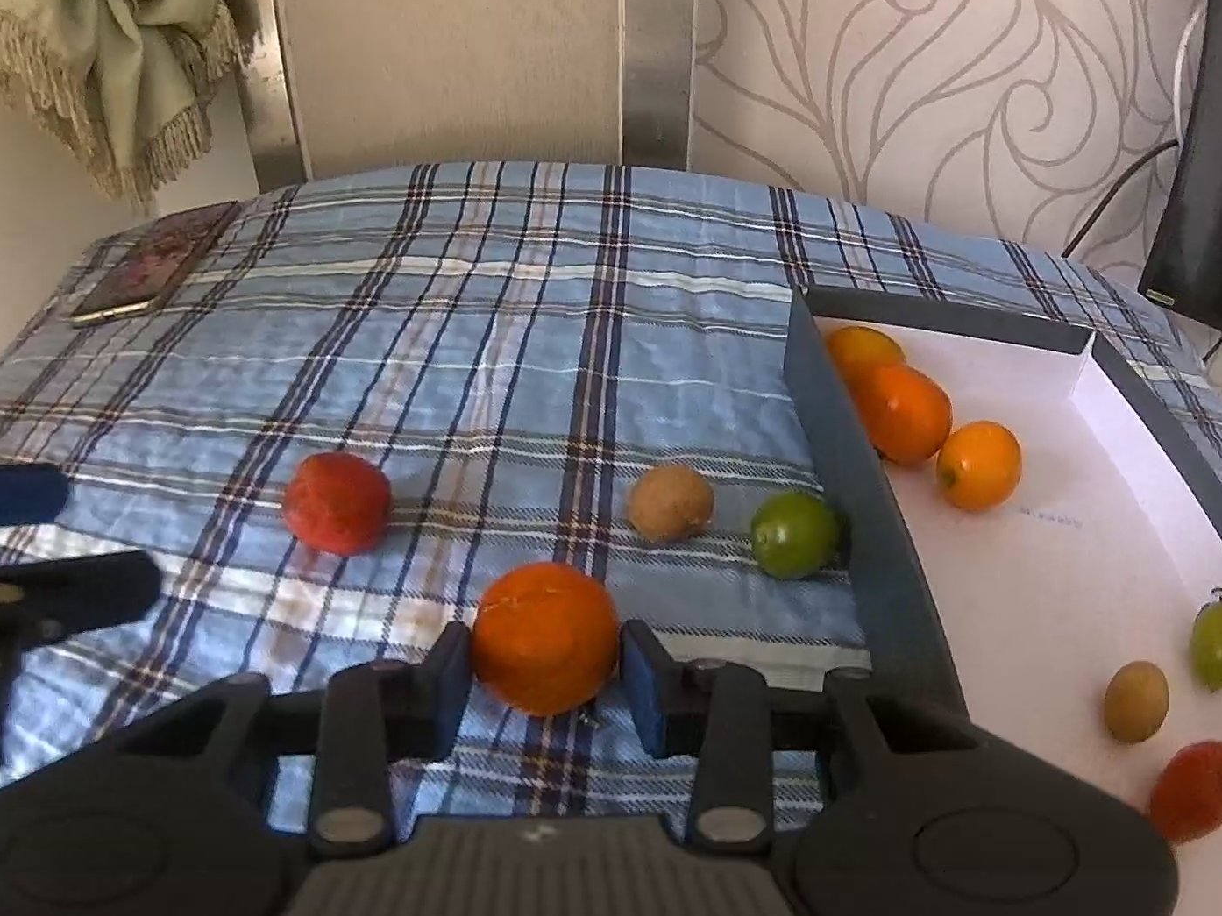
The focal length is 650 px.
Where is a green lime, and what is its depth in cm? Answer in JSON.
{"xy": [795, 534], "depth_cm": 18.0}
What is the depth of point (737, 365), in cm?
27.0
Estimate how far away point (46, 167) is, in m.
0.399
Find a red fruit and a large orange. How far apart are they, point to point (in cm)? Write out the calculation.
Red fruit: at (339, 501), depth ≈ 18.9 cm
Large orange: at (545, 637), depth ≈ 13.1 cm
Gap across the image ≈ 6.6 cm
Depth gap = 18.9 − 13.1 = 5.8 cm
Distance = √(gap across the image² + depth gap²) = √(6.6² + 5.8²) = 8.8 cm
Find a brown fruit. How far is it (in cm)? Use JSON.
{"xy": [670, 503], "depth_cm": 19.3}
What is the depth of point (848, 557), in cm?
18.5
